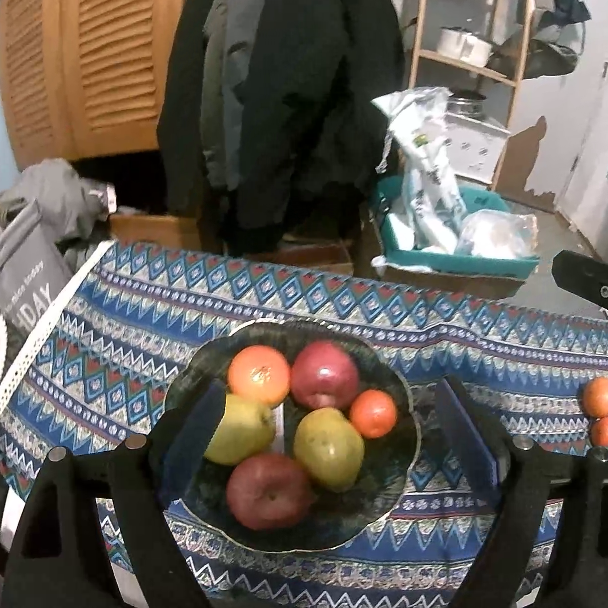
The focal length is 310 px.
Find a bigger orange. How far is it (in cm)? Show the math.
Position in the image: (259, 373)
Opposite edges: (230, 363), (289, 383)
Size in pixels = √((289 − 230)² + (383 − 363)²) = 62 px
Actual size ≈ 6.2 cm
Distance = focal length × actual size / size in pixels = 310 × 6.2 / 62 = 31.0 cm
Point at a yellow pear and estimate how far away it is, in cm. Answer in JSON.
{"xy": [245, 432], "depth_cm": 23.5}
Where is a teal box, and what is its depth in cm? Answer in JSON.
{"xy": [476, 199], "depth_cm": 71.8}
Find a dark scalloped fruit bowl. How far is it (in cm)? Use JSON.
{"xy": [340, 516], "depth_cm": 23.3}
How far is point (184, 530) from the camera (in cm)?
19.7
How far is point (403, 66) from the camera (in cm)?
58.8
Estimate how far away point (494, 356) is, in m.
0.359
